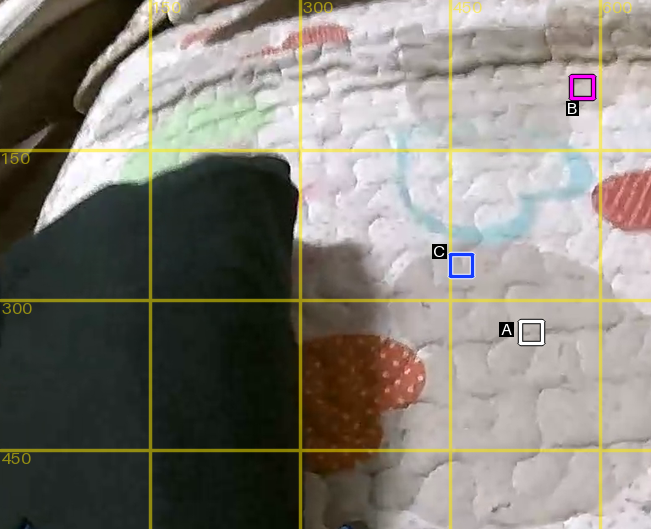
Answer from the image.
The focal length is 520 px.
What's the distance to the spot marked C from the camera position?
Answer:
8.0 inches.
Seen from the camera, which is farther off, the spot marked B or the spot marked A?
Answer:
The spot marked B.
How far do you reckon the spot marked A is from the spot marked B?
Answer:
6.8 inches.
